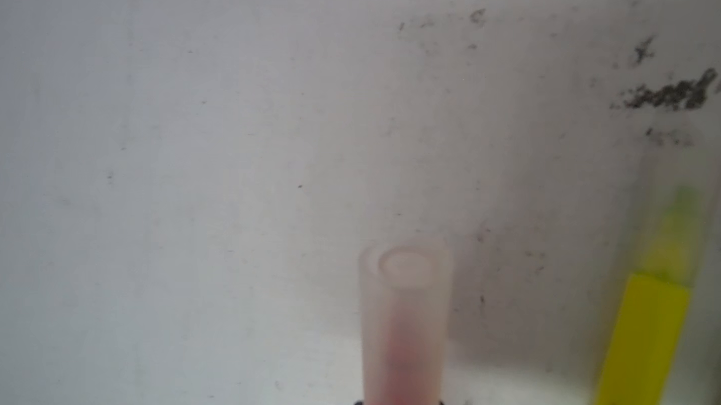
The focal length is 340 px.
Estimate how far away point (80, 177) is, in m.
0.146
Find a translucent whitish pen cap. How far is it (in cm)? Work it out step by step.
Position in the image: (687, 172)
Endpoints: (655, 277), (691, 145)
Size in the image = sqrt((691 - 655)^2 + (277 - 145)^2) = 137 px
True size ≈ 3.8 cm
Distance from the camera = focal length * true size / size in the image = 340 * 3.8 / 137 = 9.4 cm
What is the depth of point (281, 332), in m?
0.128
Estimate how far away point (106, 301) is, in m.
0.144
